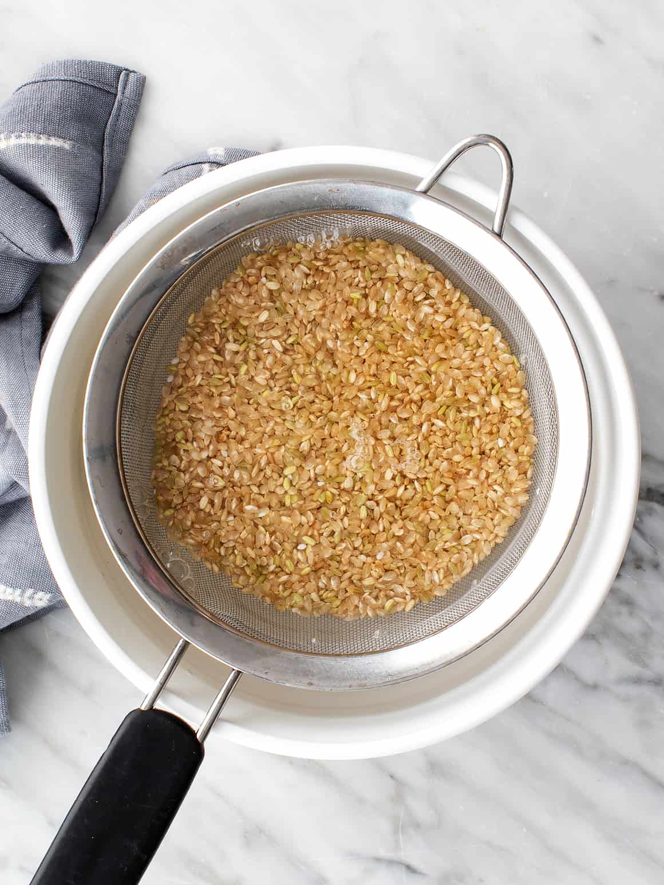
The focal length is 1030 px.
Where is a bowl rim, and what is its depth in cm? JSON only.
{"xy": [524, 651], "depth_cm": 39.8}
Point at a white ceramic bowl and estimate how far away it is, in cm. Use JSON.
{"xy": [255, 696], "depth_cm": 41.3}
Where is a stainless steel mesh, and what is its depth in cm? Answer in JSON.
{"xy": [222, 587], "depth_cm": 43.3}
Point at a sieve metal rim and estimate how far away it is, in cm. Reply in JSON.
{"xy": [144, 566], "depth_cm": 40.5}
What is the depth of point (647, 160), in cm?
46.0
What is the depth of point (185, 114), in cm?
47.4
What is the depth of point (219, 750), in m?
0.470
